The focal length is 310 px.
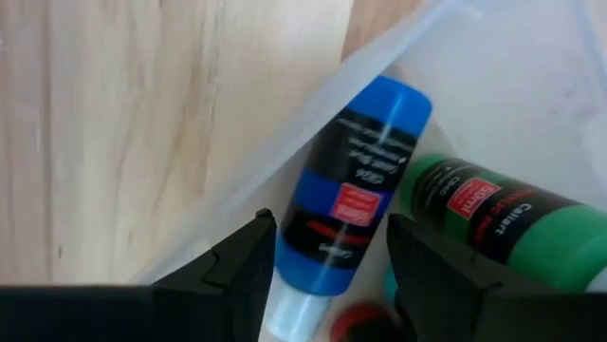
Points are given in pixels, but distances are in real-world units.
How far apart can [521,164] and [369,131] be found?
0.069 metres

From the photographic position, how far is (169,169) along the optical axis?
9.6 centimetres

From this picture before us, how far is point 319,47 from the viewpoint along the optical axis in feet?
0.299

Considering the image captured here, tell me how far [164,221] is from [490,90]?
0.120m

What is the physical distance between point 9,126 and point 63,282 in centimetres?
5.3

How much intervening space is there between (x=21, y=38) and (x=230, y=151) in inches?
2.39

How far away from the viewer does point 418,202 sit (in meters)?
0.108

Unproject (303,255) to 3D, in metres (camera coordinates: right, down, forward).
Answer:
(-0.001, 0.027, 0.101)

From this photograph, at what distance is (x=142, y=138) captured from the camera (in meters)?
0.092

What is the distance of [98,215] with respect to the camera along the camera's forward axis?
97mm

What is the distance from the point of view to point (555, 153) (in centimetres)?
11.7

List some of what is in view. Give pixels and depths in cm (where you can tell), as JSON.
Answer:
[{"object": "clear plastic tray", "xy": [284, 162]}, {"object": "blue paint bottle", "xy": [353, 194], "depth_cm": 9.5}, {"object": "green paint bottle", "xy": [493, 218], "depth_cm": 8.1}]

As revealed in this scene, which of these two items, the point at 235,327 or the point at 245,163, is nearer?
the point at 235,327

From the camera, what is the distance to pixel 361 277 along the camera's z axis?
12.8cm

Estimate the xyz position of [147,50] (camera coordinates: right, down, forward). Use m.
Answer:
(-0.044, -0.034, 0.085)

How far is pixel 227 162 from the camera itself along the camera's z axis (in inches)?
3.87

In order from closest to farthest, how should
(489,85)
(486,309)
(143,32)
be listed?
(486,309)
(143,32)
(489,85)

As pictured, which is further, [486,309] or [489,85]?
[489,85]
